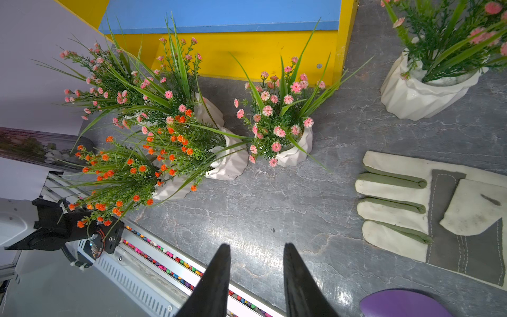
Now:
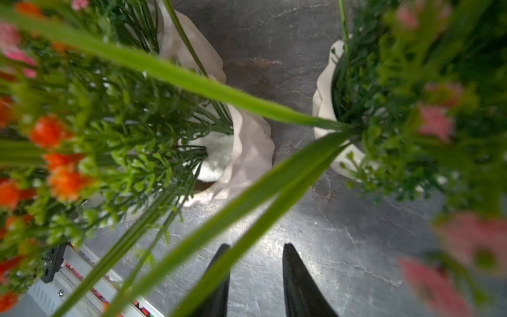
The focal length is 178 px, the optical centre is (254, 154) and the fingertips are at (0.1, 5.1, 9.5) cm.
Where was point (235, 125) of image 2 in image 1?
[227, 142]
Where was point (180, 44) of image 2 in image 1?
[204, 111]
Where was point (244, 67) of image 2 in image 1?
[233, 116]
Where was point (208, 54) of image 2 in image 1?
[216, 113]
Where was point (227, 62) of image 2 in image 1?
[224, 114]
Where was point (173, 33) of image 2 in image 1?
[202, 108]
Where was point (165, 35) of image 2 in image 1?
[199, 109]
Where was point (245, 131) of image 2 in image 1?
[231, 144]
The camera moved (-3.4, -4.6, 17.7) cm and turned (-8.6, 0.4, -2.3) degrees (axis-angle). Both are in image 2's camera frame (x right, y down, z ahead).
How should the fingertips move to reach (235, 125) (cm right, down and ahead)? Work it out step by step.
Same point in image 1: (227, 142)
Lens distortion: small, but non-square pixels can throw off triangulation
Depth by eye ≈ 11.5 cm
Right of the camera = (x - centre x) · depth / focal length = (235 - 254) · 11.5 / 178 = -1.2 cm
Down from the camera = (y - centre y) · depth / focal length = (125 - 154) · 11.5 / 178 = -1.9 cm
From the fingertips = (right, down, depth) - fingertips = (-1.2, -1.9, 11.5) - (0.1, 5.1, 9.5) = (-1.3, -7.0, 2.0) cm
Would closing now pinch that exact spot? no
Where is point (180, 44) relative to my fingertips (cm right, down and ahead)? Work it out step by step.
Same point in image 1: (204, 111)
Lens distortion: small
Without the rotation = (204, 111) rotated by (8.6, -0.4, 2.3) degrees = (202, 79)
Parallax in y = 79 - 44 = 35 px
Pixels from centre = 79 - 154 = -75 px
Depth = (focal length · move down - pixels from centre · move ahead) / parallax = (178 · (-4.6) - (-75) · 17.7) / 35 = (-818.8 - (-1327.5)) / 35 = 508.7 / 35 = 14.5 cm
Right of the camera ≈ -6.1 cm
Down from the camera ≈ -8.3 cm
From the fingertips = (right, down, depth) - fingertips = (-6.1, -8.3, 14.5) - (0.1, 5.1, 9.5) = (-6.2, -13.4, 5.0) cm
Would closing now pinch that exact spot? no
